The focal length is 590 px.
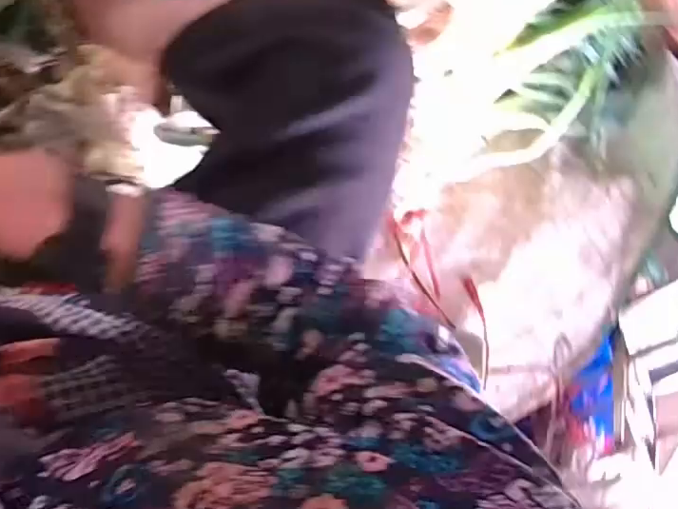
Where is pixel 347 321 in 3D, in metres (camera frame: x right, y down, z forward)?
(0.005, 0.036, 0.319)

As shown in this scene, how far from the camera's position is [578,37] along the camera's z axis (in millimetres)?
1049

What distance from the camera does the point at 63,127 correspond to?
1.806 ft

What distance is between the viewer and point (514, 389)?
1.08 m

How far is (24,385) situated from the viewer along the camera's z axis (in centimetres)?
29.0

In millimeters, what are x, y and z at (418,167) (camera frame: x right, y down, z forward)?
(142, -144, 998)

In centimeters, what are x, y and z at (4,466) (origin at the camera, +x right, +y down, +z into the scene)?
(-14.5, 10.1, 22.2)

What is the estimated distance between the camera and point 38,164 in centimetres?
24.4

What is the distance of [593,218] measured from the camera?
3.574 feet

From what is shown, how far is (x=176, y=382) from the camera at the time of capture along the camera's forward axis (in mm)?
347

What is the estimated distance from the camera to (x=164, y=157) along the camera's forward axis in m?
0.72

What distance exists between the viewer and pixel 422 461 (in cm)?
25.2
